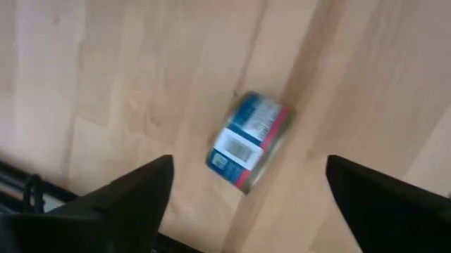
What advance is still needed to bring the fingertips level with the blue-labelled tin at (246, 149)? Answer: around 68 mm
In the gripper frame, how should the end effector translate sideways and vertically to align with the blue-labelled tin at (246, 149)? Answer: right: 5 mm, down: 21 mm
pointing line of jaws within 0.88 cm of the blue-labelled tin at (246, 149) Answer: no
